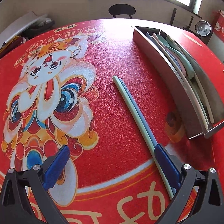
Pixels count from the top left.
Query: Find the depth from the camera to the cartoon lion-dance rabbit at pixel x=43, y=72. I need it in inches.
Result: 7.1 inches from the camera.
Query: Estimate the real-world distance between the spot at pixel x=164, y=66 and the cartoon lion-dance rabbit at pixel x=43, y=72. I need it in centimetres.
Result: My estimate is 23.2 centimetres.
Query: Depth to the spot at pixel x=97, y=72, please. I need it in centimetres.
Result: Approximately 17.3 centimetres.
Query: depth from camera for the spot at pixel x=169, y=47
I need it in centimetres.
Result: It's about 17.9 centimetres away.
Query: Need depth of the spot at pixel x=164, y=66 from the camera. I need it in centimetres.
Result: Around 14.5 centimetres.
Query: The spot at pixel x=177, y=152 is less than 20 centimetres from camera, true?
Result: Yes
